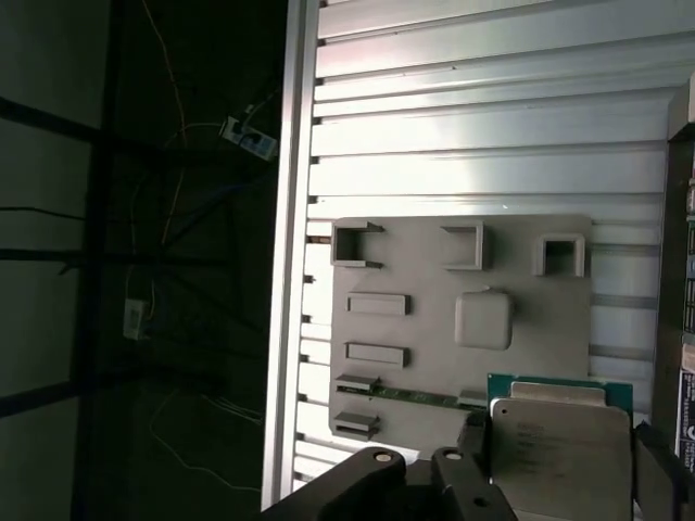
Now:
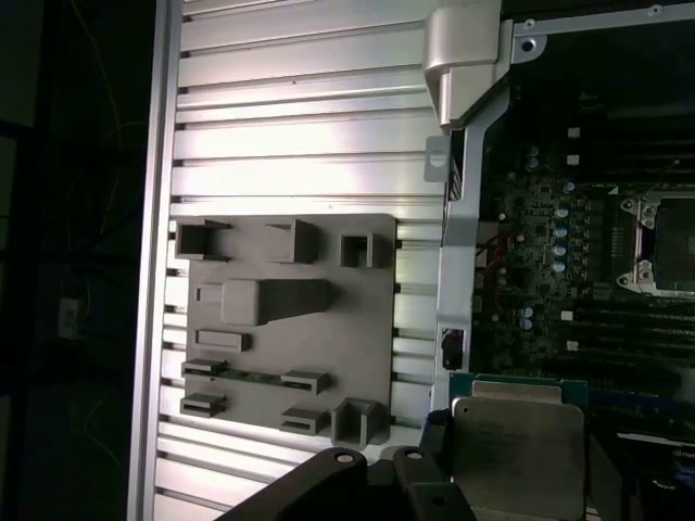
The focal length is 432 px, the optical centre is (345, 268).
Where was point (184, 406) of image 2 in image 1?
[336, 427]
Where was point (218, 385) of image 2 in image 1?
[372, 405]
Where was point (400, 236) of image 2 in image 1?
[597, 239]
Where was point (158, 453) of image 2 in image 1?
[294, 474]
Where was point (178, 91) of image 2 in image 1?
[315, 82]
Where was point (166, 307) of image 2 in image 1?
[303, 317]
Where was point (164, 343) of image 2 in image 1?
[301, 356]
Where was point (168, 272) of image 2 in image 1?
[305, 279]
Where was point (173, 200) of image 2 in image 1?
[310, 200]
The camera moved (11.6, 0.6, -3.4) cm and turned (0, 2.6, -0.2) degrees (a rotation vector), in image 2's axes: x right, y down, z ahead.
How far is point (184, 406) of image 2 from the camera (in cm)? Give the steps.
Same point in image 1: (336, 427)
Lens distortion: small
With the camera's turn undone = (336, 427) rotated by (0, -2.6, 0.2) degrees = (316, 427)
Parallax in x = 316 − 184 = 132 px
Pixels from centre = 316 − 345 = -29 px
Depth = (focal length × move right − pixels from centre × move ahead) / parallax = (432 × 11.6 − (-29) × (-3.4)) / 132 = (5011.2 − 98.6) / 132 = 4912.6 / 132 = 37.2 cm
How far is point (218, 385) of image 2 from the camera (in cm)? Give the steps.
Same point in image 1: (372, 405)
Lens distortion: small
With the camera's turn undone = (372, 405) rotated by (0, -2.6, 0.2) degrees = (352, 405)
Parallax in x = 352 − 218 = 134 px
Pixels from centre = 352 − 345 = 7 px
Depth = (focal length × move right − pixels from centre × move ahead) / parallax = (432 × 11.6 − 7 × (-3.4)) / 134 = (5011.2 − (-23.8)) / 134 = 5035 / 134 = 37.6 cm
